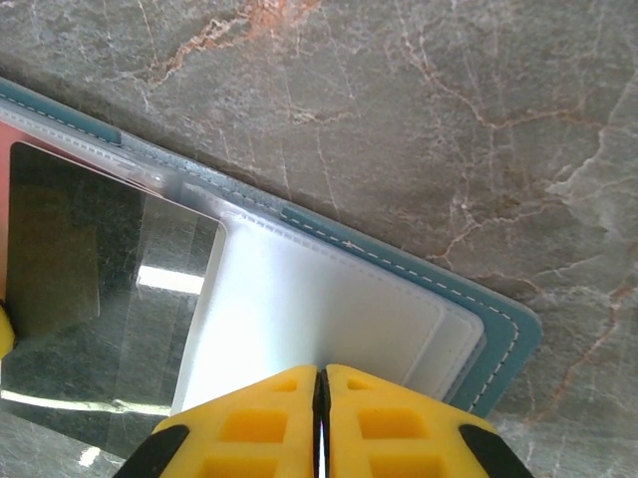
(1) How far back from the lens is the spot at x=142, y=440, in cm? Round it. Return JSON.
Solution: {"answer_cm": 12}
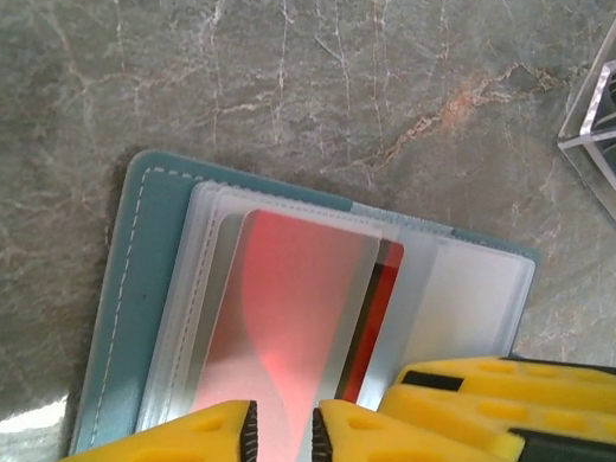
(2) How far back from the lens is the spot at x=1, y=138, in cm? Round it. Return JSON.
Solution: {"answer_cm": 8}
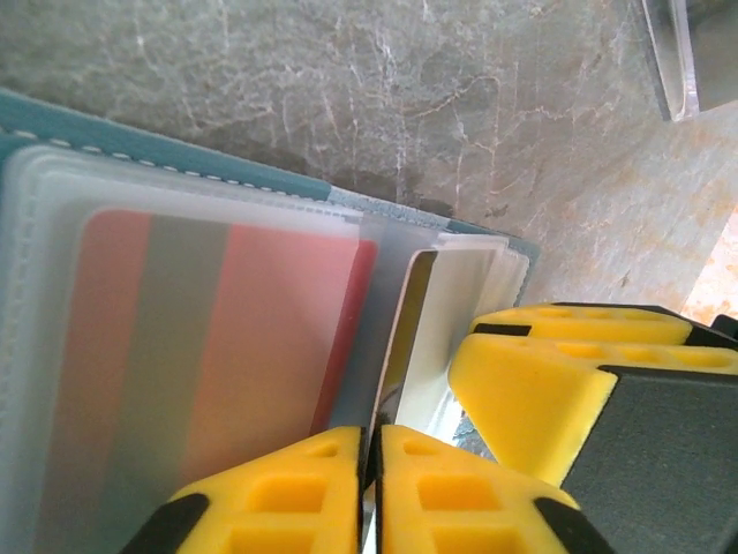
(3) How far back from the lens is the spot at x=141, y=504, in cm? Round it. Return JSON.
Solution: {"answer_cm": 7}
